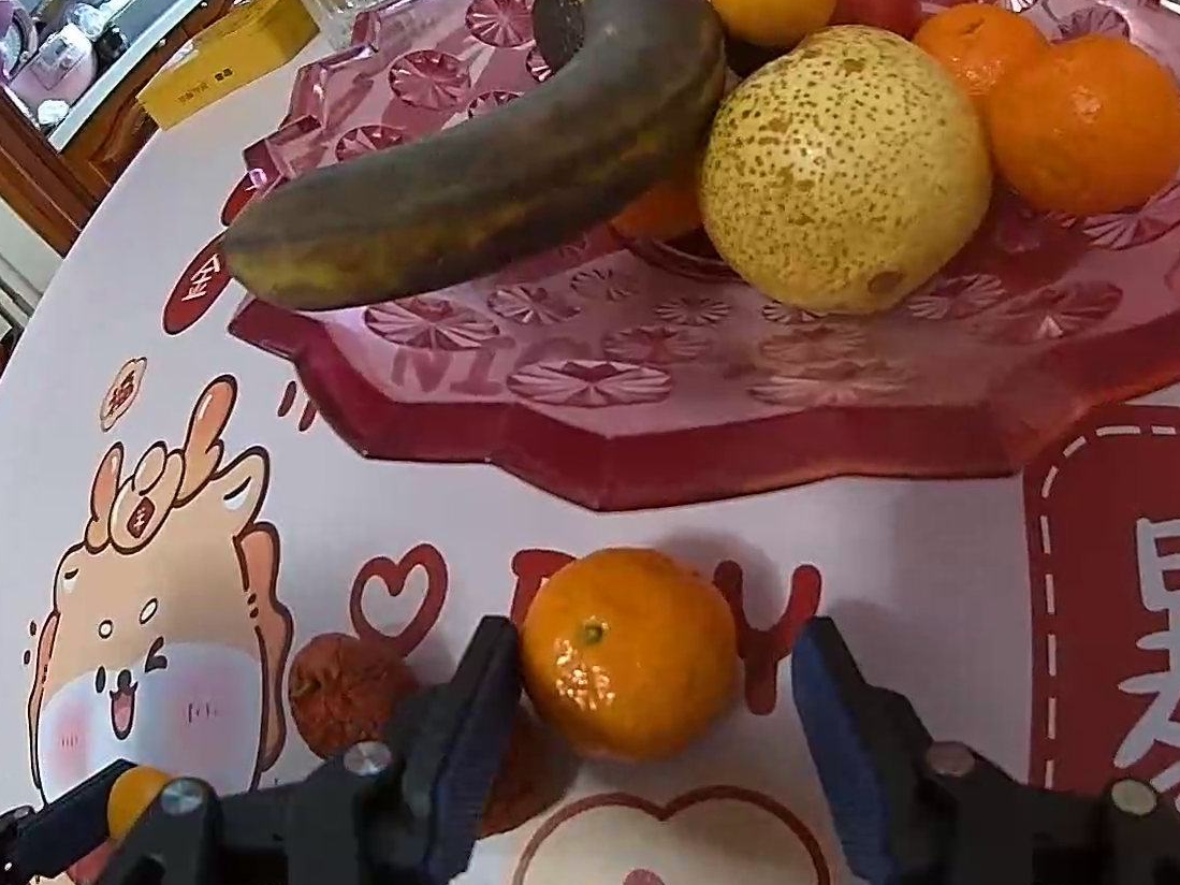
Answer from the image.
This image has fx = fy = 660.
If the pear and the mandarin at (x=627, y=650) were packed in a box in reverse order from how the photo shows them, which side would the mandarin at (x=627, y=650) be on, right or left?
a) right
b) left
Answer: a
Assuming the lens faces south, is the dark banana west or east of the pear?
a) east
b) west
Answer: a
